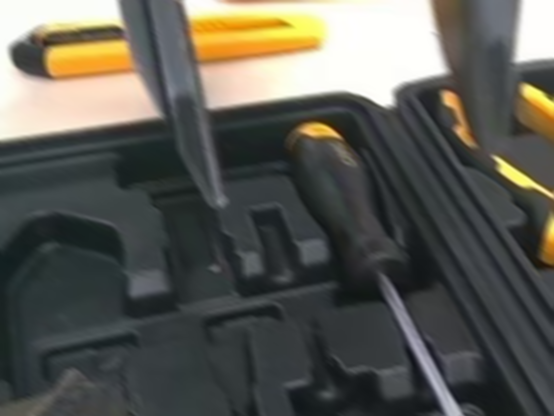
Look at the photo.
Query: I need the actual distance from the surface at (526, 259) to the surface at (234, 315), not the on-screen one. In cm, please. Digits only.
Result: 9.4
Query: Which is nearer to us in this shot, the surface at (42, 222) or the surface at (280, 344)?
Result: surface at (280, 344)
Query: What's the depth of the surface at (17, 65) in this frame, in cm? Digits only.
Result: 40.7
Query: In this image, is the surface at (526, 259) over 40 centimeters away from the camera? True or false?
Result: false
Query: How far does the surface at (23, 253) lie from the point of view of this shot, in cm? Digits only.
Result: 28.2
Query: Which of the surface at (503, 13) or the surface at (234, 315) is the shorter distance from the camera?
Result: surface at (503, 13)
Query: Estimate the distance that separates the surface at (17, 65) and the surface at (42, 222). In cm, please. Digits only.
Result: 14.6
